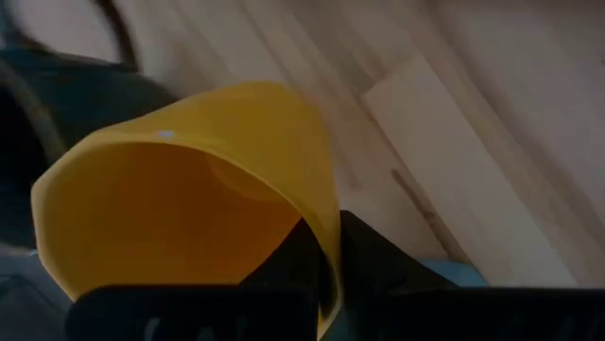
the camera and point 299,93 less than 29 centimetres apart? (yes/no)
yes
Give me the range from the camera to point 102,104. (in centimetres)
The depth is 15 centimetres.
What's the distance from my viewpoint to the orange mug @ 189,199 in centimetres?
Roughly 15 centimetres from the viewpoint.
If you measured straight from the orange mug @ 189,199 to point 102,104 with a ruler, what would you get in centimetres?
approx 6 centimetres
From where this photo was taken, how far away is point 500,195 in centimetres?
Roughly 17 centimetres.
